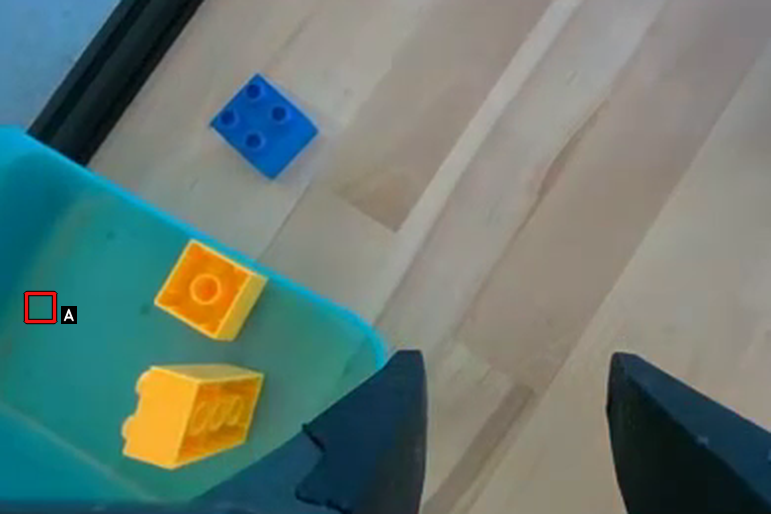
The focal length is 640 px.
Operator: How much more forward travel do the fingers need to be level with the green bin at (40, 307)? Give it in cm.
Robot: That'd be 18cm.
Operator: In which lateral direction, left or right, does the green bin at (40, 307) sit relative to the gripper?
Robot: Left, I think.
